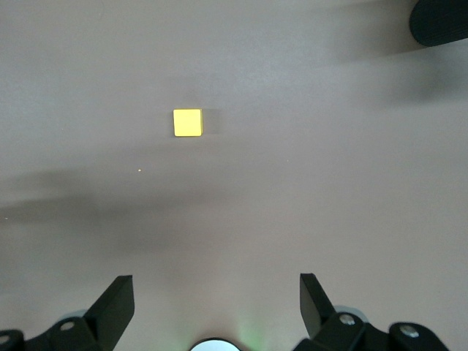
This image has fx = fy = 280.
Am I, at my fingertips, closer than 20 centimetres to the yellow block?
no
